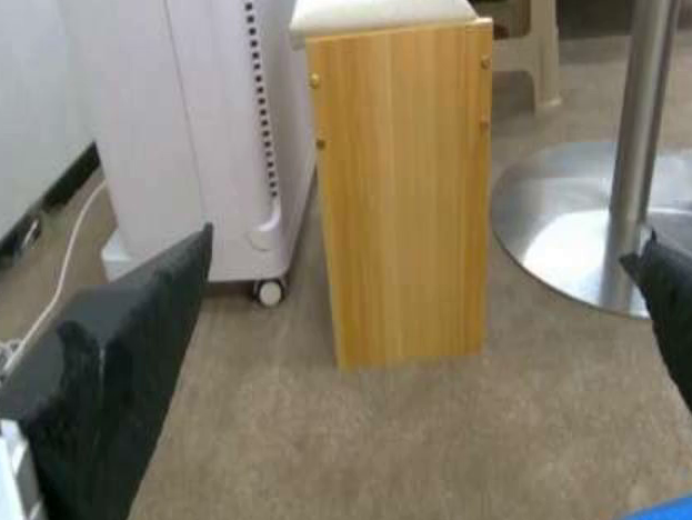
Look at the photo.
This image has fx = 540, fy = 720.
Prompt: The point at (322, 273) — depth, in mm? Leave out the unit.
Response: 1079

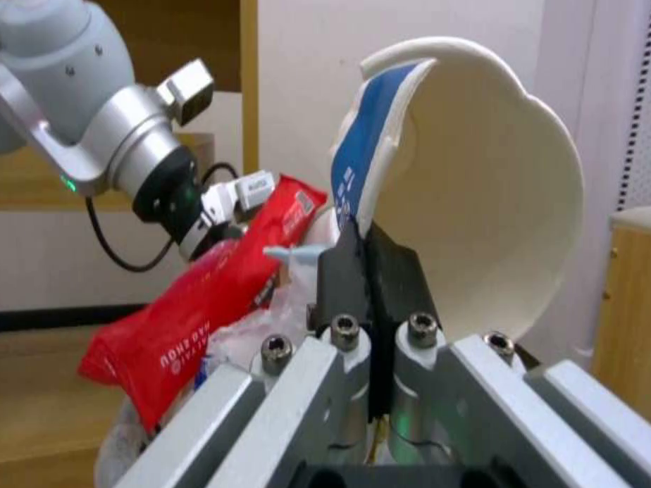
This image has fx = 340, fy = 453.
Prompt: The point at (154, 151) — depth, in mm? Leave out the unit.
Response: 285

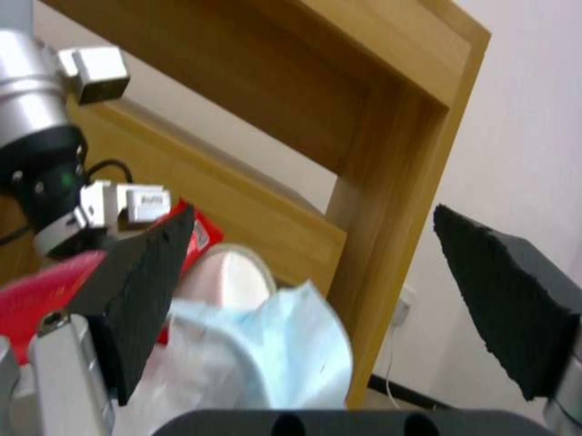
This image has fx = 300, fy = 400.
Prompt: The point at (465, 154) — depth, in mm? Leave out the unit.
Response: 1212

